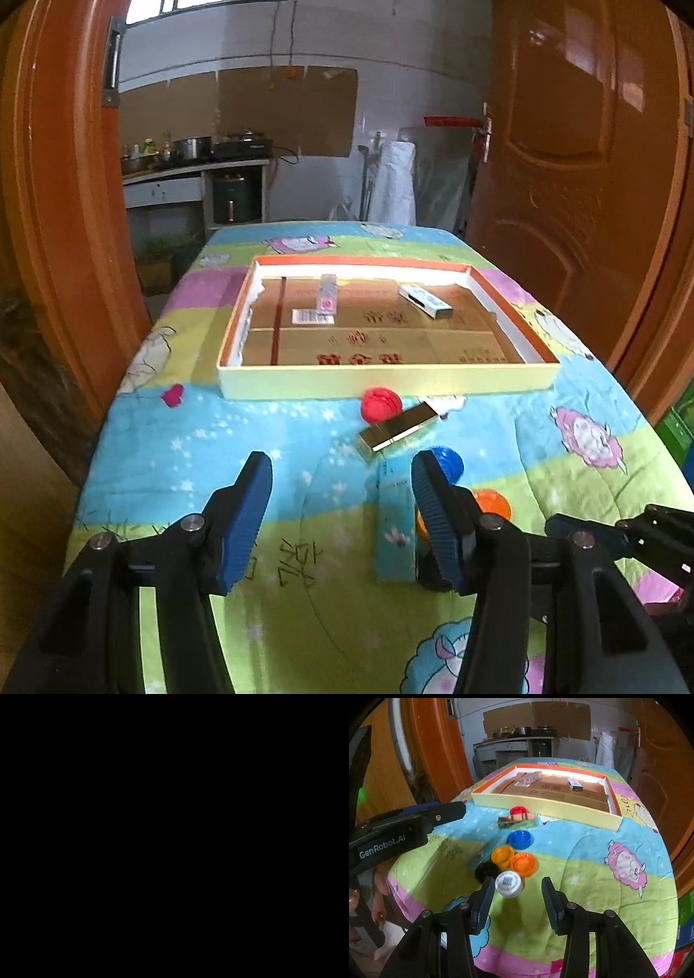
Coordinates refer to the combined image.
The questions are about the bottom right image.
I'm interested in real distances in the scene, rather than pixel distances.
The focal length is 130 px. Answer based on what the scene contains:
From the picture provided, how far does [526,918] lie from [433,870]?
0.507ft

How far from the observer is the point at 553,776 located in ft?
1.17

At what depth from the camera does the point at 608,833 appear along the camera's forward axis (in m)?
0.18

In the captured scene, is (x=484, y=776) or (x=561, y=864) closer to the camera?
(x=561, y=864)

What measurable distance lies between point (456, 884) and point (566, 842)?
16.4cm

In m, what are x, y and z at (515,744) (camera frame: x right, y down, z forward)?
(-0.054, -1.336, 1.385)

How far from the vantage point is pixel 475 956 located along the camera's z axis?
0.316ft

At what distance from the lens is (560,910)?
7.2 centimetres

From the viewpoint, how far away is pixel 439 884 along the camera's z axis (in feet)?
0.52

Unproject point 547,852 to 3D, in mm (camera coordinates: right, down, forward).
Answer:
(38, 9, 175)

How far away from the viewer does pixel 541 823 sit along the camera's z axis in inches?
8.49

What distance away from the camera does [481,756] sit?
1673 millimetres

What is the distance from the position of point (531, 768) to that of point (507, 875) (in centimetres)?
37.1

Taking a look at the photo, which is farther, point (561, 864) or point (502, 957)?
point (561, 864)

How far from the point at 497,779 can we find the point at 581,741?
198.9 centimetres

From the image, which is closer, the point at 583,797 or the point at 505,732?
the point at 583,797

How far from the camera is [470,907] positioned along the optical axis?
0.247 feet
